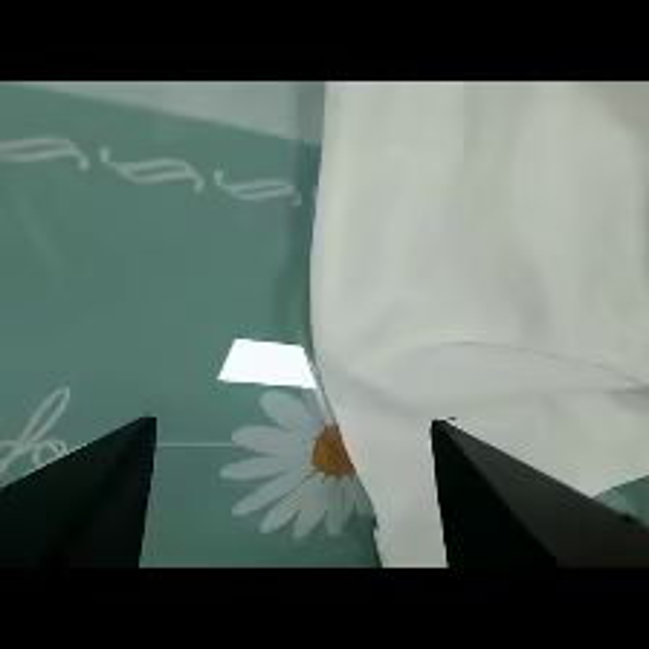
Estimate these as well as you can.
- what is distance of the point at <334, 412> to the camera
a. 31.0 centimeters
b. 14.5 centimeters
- a
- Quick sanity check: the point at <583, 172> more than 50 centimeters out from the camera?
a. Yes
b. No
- b
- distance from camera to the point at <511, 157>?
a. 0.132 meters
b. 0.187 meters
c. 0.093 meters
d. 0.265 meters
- d
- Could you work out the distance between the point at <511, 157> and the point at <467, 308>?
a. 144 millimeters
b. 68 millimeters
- b
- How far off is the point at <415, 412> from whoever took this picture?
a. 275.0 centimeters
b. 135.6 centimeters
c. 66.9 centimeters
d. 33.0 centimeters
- d
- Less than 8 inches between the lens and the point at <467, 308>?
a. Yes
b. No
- b
